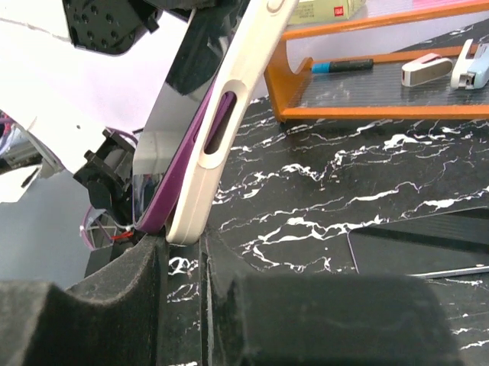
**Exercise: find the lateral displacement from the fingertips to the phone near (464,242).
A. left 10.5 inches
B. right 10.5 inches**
B.

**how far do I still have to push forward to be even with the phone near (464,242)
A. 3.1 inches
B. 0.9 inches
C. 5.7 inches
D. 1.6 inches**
A.

